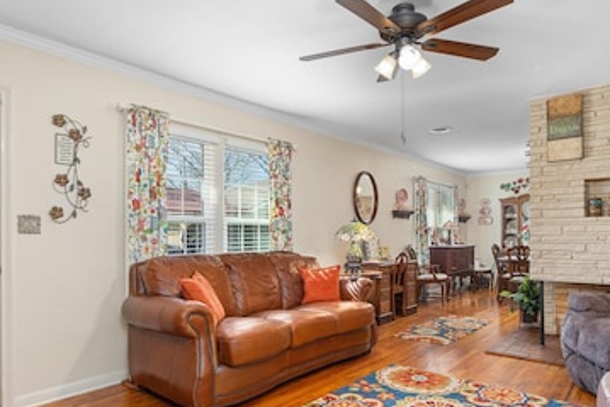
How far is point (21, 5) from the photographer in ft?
8.53

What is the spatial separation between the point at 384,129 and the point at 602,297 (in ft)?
10.6

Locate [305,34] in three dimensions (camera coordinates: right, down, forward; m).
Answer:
(0.00, -1.12, 2.93)

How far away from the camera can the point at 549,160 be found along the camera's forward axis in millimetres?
4178

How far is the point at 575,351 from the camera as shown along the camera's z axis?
285 centimetres

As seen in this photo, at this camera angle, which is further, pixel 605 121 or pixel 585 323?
pixel 605 121

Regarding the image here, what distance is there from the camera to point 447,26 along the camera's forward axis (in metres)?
2.26

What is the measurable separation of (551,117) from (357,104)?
74.8 inches

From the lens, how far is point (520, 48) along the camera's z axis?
10.3 ft

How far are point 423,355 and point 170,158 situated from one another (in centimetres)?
289

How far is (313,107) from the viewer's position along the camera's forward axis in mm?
4571

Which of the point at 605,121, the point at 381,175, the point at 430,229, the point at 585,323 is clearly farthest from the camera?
the point at 430,229

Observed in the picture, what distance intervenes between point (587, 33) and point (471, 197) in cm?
668

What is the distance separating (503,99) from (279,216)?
259 cm

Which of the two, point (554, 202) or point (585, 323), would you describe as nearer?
point (585, 323)

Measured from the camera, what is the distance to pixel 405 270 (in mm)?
5595

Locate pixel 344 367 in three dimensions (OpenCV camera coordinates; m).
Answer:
(0.33, 1.40, 3.50)

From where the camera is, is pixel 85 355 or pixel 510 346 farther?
pixel 510 346

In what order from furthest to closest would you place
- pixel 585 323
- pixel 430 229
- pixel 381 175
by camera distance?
1. pixel 430 229
2. pixel 381 175
3. pixel 585 323

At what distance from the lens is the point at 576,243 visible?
3.98 metres

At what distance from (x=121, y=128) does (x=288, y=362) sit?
7.32ft

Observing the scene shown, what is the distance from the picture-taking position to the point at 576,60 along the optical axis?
335cm

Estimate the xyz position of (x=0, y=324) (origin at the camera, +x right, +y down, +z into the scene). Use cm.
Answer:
(-194, 79, 270)
